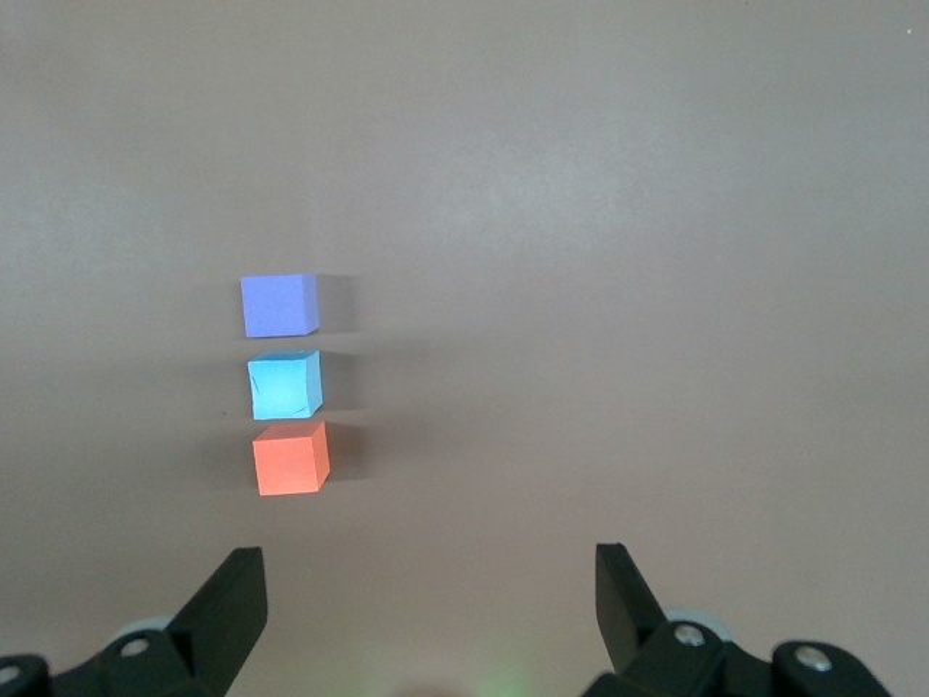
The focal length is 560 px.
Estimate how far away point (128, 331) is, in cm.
61.7
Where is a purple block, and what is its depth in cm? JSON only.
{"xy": [275, 305], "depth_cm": 55.8}
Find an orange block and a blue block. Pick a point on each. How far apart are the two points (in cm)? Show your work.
Orange block: at (289, 458), depth ≈ 58.5 cm
Blue block: at (283, 385), depth ≈ 56.9 cm
Difference across the image ≈ 7.7 cm
Depth difference = 58.5 - 56.9 = 1.6 cm
Distance = √(difference across the image² + depth difference²) = √(7.7² + 1.6²) = 7.9 cm
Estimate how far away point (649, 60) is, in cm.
58.5
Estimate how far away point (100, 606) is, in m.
0.670
